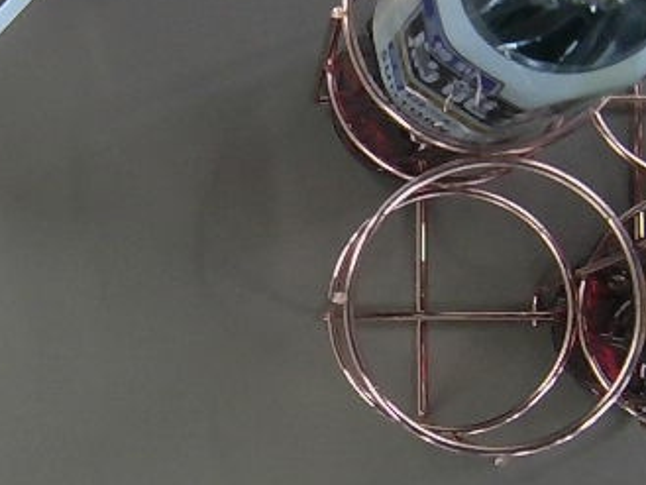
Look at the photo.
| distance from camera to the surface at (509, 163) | 34.5 centimeters |
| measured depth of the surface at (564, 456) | 37.1 centimeters |
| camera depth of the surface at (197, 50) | 37.7 centimeters |
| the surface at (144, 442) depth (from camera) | 35.8 centimeters |
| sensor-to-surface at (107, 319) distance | 36.3 centimeters |
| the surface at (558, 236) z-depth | 37.9 centimeters |
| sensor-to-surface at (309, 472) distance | 36.2 centimeters |
